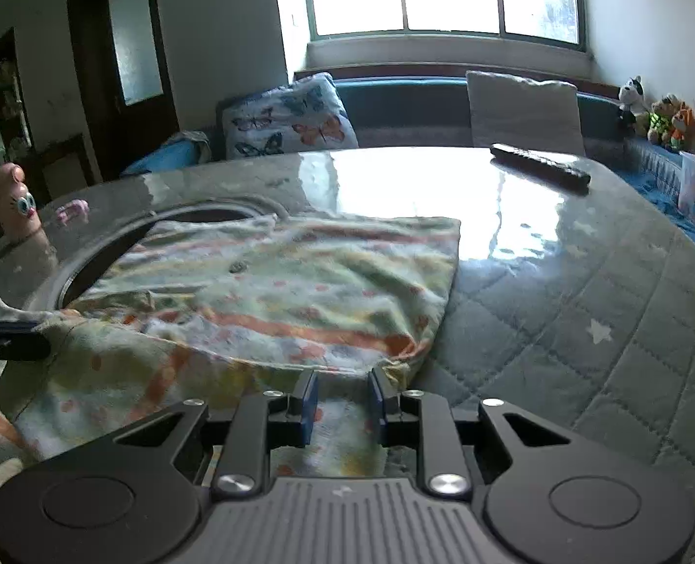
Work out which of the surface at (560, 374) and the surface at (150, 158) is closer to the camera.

the surface at (560, 374)

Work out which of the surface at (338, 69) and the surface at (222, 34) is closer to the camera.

the surface at (222, 34)

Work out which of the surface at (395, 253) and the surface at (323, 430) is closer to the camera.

the surface at (323, 430)

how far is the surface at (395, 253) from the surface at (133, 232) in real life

342 millimetres

